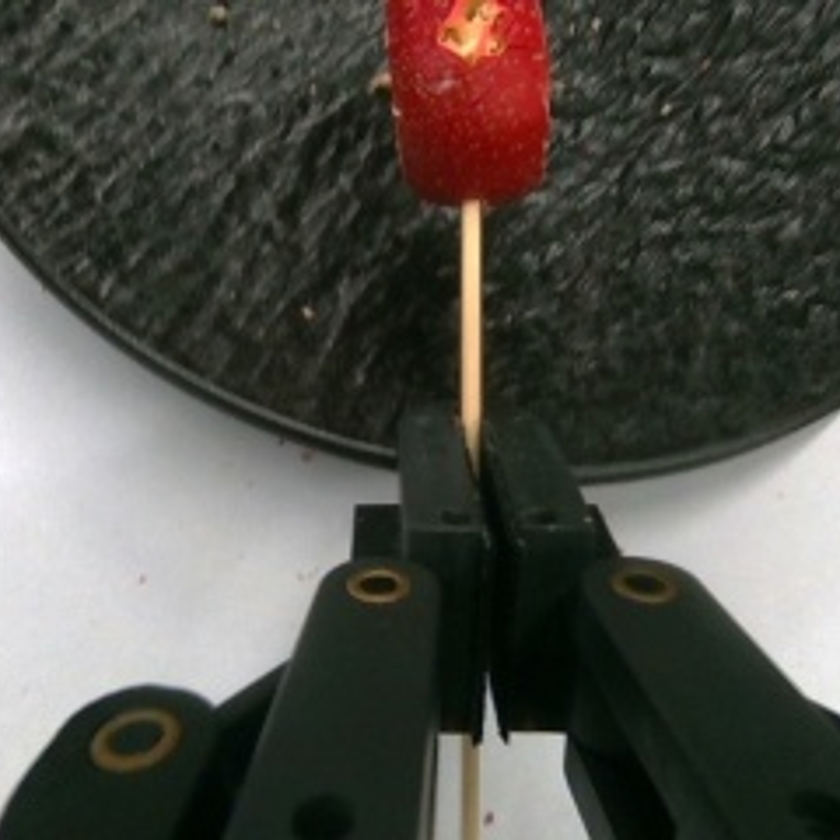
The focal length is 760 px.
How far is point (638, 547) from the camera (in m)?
0.13
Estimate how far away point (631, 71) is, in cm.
14.7
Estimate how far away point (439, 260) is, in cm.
13.0
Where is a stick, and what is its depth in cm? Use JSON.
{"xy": [474, 204], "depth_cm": 9.3}
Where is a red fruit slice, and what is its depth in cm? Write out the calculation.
Location: (467, 43)
Opposite edges: (393, 101), (547, 101)
Apparent span = 547 - 393 = 154 px
Actual span ≈ 1.8 cm
Distance from the camera = focal length * actual span / apparent span = 760 * 1.8 / 154 = 8.9 cm
